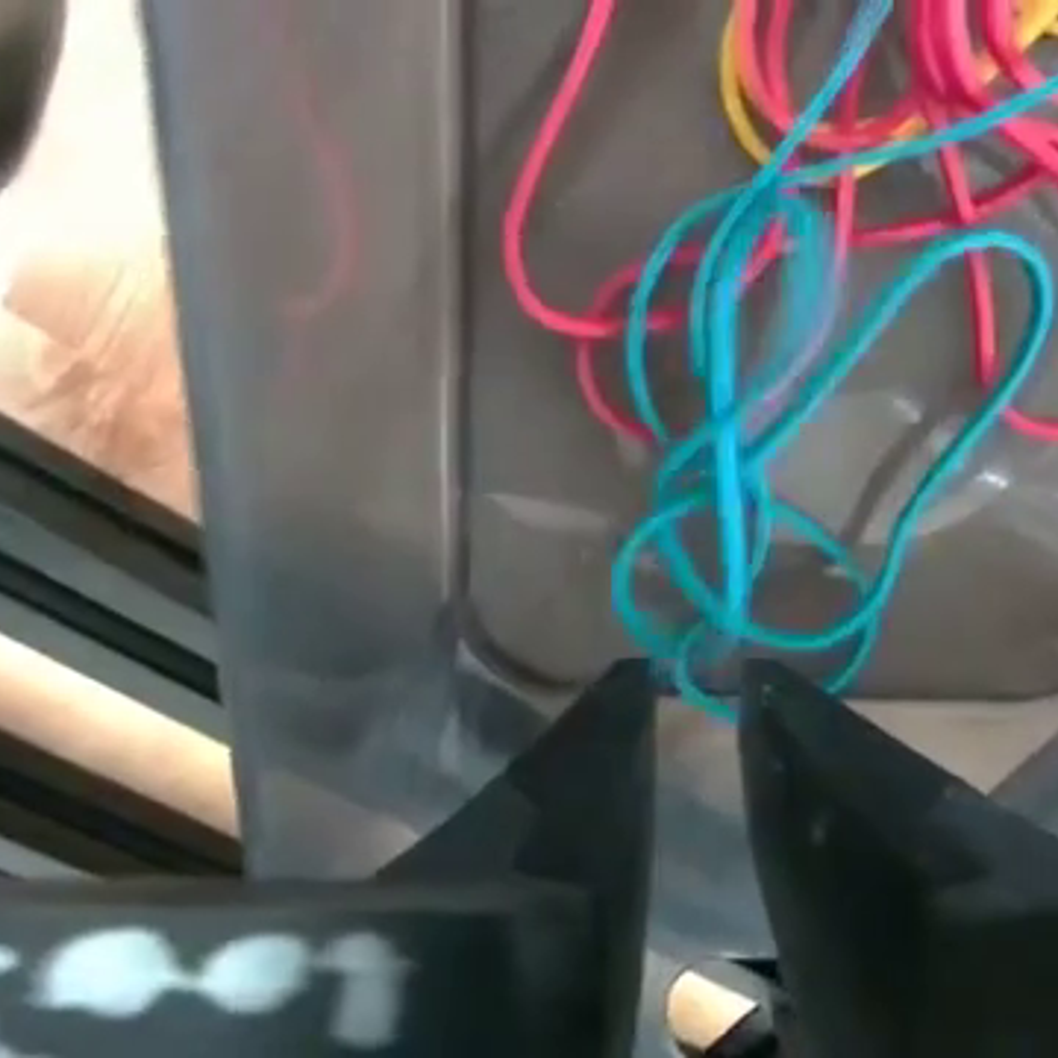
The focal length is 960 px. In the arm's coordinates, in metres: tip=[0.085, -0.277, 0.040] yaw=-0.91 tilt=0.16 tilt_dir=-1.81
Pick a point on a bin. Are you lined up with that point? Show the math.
Bin: at (847, 574)
Where the gripper would land: (650, 520)
Error right in the image ≈ 0.033 m
Error up in the image ≈ -0.011 m
Image right, in the arm's axes = (cos(yaw), sin(yaw)) = (cos(-0.91), sin(-0.91)) = (0.614, -0.790)
Image up, in the arm's axes = (-sin(yaw), cos(yaw)) = (0.790, 0.614)
Move = error right × image right + error up × image up = 0.033 × (0.614, -0.790) + (-0.011) × (0.790, 0.614) = (0.012, -0.033) m
Target = tip + move = (0.085, -0.277) + (0.012, -0.033) = (0.097, -0.310) m
Length of the move = √(0.012² + (-0.033)²) = 0.035 m
Lined up (within 0.02 m)? 0.035 ≥ 0.02, so no
